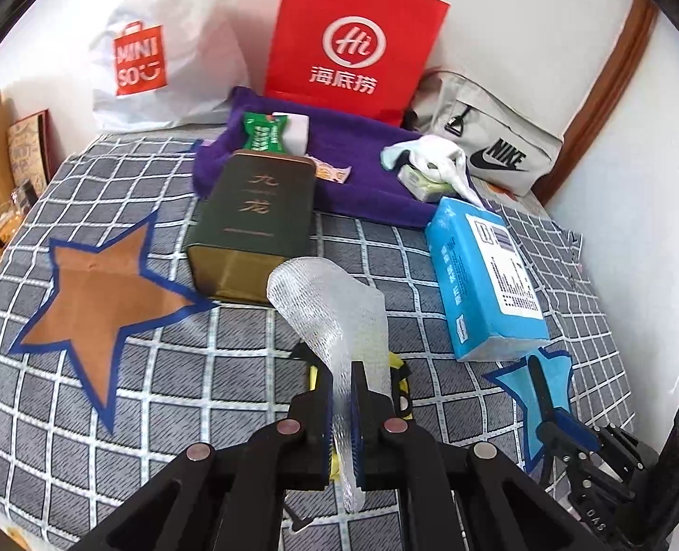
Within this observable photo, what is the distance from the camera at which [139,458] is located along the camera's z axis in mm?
121

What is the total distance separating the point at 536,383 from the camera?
18.2 centimetres

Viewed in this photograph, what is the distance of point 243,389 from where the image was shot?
0.170 metres

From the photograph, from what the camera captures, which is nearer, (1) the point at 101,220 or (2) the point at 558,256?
(1) the point at 101,220

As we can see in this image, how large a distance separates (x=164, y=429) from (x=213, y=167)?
0.720 feet

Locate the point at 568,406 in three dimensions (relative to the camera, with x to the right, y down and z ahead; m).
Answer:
(0.263, 0.143, 0.226)

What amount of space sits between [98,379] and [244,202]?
6.54 inches

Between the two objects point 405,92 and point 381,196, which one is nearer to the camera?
point 381,196

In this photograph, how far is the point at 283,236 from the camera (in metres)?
0.178

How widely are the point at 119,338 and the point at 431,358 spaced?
247mm

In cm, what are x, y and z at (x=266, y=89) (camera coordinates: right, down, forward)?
(-11.0, -28.8, 36.6)

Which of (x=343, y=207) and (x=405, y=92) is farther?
(x=405, y=92)

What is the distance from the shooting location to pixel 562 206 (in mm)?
593

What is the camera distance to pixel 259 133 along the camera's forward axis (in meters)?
0.298

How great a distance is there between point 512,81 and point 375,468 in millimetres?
604

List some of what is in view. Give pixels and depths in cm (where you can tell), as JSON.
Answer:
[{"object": "white Miniso bag", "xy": [156, 65]}, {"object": "brown star", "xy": [99, 299], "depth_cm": 17.1}, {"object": "grey Nike bag", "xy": [494, 145], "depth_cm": 42.2}, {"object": "red paper bag", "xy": [353, 46]}, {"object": "blue tissue pack", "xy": [484, 276], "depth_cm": 22.0}, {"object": "purple towel", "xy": [358, 159], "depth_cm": 37.7}]

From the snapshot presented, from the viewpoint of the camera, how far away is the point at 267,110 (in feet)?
1.190

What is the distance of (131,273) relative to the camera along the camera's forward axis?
194 mm
